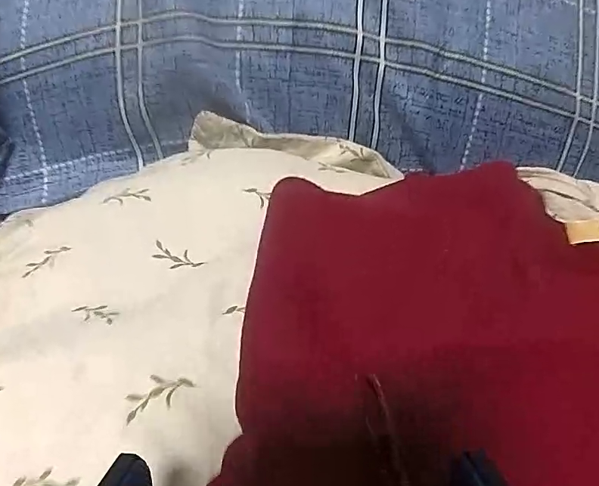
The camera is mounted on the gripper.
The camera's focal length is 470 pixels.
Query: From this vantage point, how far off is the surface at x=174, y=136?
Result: 28.2 cm
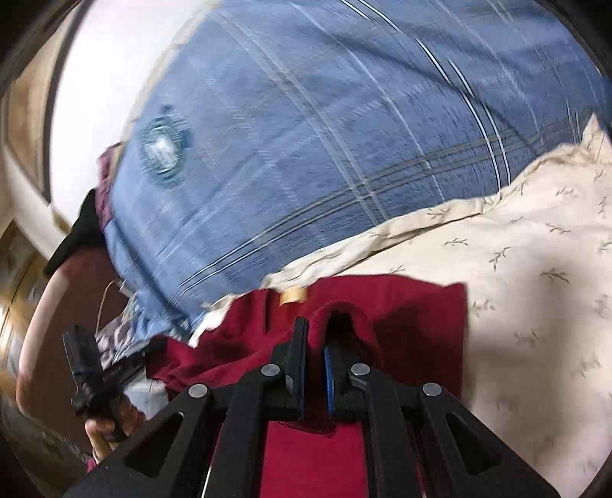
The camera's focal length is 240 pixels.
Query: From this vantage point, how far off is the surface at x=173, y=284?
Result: 49.2 cm
